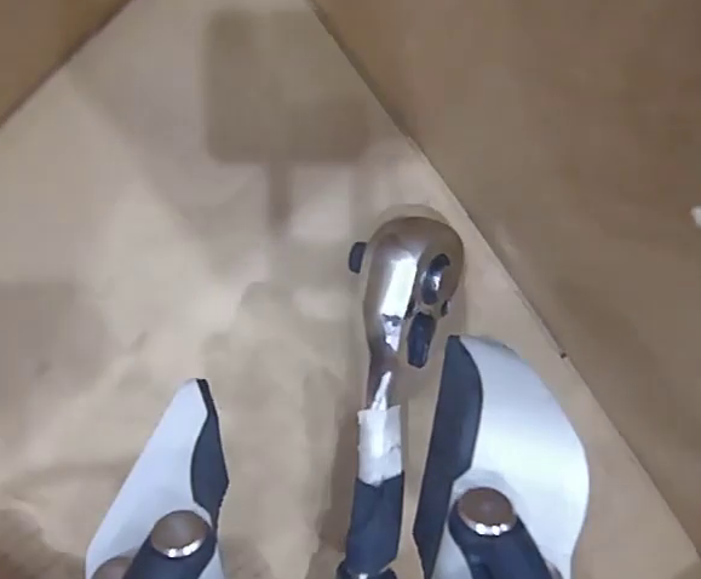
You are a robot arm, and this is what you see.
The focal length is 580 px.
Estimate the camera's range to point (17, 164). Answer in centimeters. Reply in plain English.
Somewhere near 19.0 centimetres.

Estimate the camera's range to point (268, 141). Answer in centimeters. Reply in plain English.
I'd say 19.2 centimetres.

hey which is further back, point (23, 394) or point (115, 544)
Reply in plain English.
The more distant is point (23, 394).

